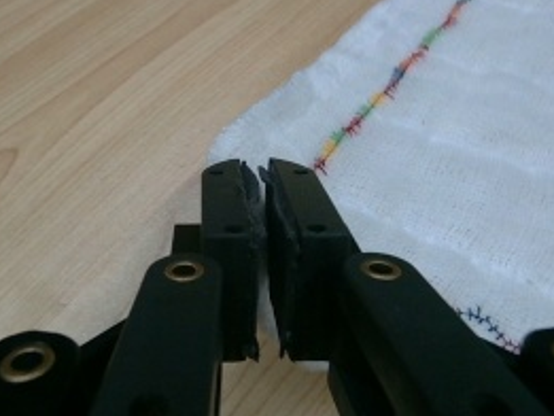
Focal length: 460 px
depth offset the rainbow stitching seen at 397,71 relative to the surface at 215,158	3.7 centimetres
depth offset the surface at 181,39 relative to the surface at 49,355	13.4 centimetres
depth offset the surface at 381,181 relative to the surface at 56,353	10.5 centimetres
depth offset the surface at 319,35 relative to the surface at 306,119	2.8 centimetres
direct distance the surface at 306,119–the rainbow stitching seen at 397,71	4.7 centimetres
